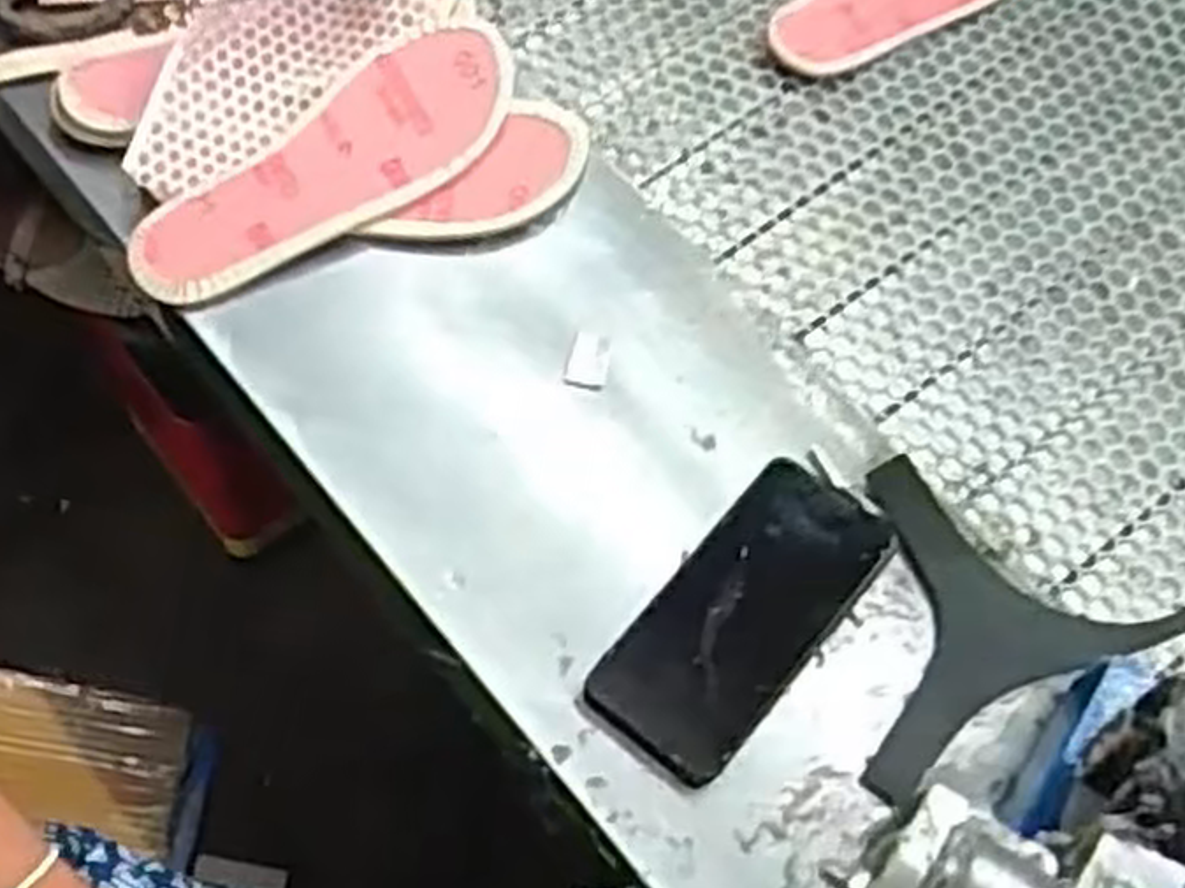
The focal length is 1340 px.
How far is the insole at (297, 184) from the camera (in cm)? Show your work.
Edge pixels: (153, 298), (508, 51)
Physical size across the line of sight ≈ 24.1 cm
Apparent size = √((508 - 153)² + (298 - 51)²) = 432 px
Distance from the camera = focal length × physical size / apparent size = 1340 × 24.1 / 432 = 74.8 cm
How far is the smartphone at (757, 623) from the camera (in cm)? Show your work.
Edge pixels: (843, 487), (635, 750)
Physical size across the line of sight ≈ 16.6 cm
Apparent size = √((843 - 635)² + (750 - 487)²) = 335 px
Distance from the camera = focal length × physical size / apparent size = 1340 × 16.6 / 335 = 66.4 cm
